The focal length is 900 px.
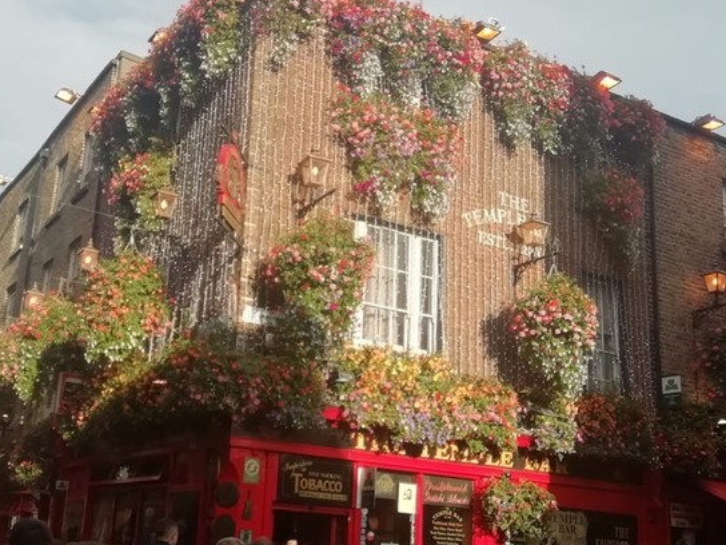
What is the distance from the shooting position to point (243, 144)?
13.8m

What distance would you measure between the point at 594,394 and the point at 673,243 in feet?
13.7

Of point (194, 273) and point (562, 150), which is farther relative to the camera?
point (562, 150)

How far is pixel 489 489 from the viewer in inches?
537

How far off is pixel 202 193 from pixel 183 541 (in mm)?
5631

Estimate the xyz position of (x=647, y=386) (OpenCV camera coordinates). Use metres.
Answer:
(5.13, 2.07, 16.48)

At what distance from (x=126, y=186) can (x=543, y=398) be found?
26.2ft

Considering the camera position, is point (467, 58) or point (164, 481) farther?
point (467, 58)

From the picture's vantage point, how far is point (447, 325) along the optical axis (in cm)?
1459

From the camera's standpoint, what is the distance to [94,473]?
1555 centimetres

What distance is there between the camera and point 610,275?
1668 cm

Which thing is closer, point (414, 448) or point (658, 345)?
point (414, 448)

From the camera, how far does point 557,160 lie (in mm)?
16844

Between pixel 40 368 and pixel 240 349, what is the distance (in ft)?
17.2

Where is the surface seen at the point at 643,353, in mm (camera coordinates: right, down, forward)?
(5096, 1479, 16653)

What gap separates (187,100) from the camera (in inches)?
608

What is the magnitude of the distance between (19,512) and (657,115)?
50.2 feet

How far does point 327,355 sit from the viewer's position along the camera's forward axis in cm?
1240

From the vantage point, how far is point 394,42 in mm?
15152

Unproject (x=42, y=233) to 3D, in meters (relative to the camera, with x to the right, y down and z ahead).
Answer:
(-7.82, -0.97, 21.59)

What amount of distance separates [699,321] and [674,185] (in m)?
2.74
